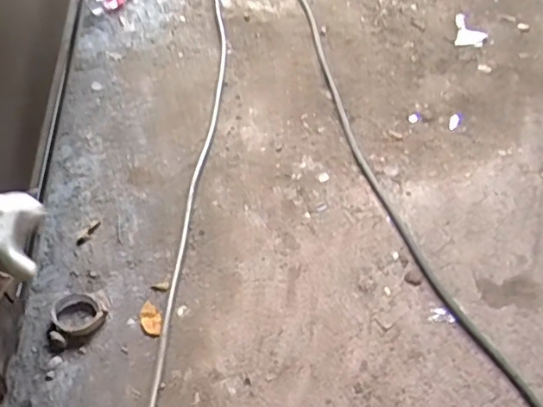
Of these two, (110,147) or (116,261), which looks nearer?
(116,261)

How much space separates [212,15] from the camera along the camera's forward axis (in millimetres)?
1496

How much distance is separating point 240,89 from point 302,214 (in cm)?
40.5

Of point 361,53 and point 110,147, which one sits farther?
point 361,53

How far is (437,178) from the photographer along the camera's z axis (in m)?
1.137

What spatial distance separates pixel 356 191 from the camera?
1121 mm

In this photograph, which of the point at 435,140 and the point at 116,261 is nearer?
the point at 116,261

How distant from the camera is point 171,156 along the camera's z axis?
3.897 feet

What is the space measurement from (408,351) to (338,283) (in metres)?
0.165

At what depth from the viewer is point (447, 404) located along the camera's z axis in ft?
2.809

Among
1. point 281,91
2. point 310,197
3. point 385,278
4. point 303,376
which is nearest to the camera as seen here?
point 303,376

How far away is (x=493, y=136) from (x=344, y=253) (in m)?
0.442

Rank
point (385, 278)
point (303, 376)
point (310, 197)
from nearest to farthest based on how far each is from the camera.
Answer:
1. point (303, 376)
2. point (385, 278)
3. point (310, 197)

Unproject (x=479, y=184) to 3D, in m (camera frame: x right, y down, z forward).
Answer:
(0.415, -0.037, 1.097)

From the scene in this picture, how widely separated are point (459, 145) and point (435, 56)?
1.079 feet

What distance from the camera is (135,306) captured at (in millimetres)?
969

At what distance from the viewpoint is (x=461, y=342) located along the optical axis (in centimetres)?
91.3

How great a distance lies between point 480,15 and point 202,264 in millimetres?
1017

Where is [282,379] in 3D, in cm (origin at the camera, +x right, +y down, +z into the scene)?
(1.8, 28.1, 87.5)

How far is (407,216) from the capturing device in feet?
3.503

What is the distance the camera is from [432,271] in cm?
98.4

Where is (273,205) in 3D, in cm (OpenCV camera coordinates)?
(0.3, 0.4, 110.0)

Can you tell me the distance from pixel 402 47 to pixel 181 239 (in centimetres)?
79.2
